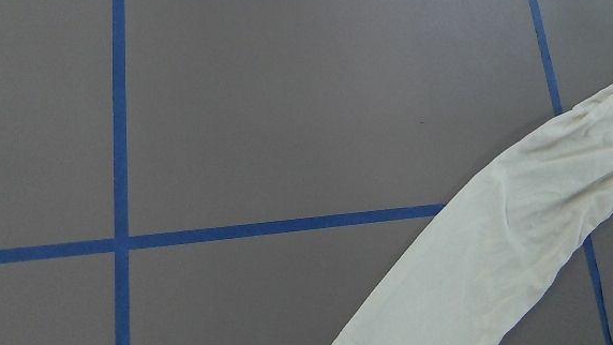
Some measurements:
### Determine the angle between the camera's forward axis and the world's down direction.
13 degrees

